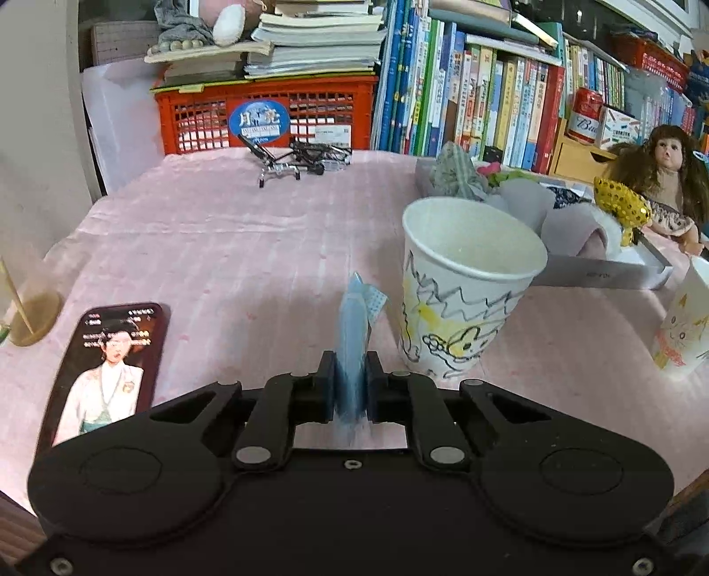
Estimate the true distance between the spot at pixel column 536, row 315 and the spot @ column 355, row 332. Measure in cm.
Roughly 18.3 cm.

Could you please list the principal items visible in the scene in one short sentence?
The scene contains a phone, paper cups, a doll, rows of books, stacked papers, red baskets, a tray of soft items and a light blue item between the gripper's jaws.

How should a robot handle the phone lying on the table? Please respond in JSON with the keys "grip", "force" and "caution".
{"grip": "hold it by its two long edges", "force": "gentle but secure", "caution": "avoid pressing on or scratching the screen"}

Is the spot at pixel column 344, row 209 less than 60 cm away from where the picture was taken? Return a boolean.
True

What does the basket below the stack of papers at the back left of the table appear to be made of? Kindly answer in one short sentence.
It appears to be made of plastic.

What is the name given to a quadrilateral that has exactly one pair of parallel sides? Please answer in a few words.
A trapezoid, or trapezium.

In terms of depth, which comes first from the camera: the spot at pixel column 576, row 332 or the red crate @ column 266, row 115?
The spot at pixel column 576, row 332.

